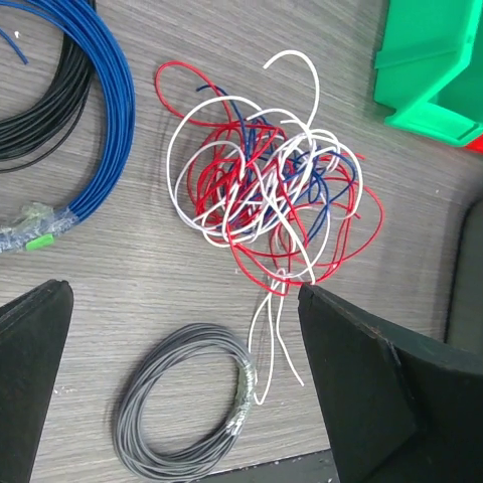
The lateral correction needed for the green bin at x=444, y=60 is to the right.
The TCP must translate sideways to align with the grey coil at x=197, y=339, by 0.007 m to the right.
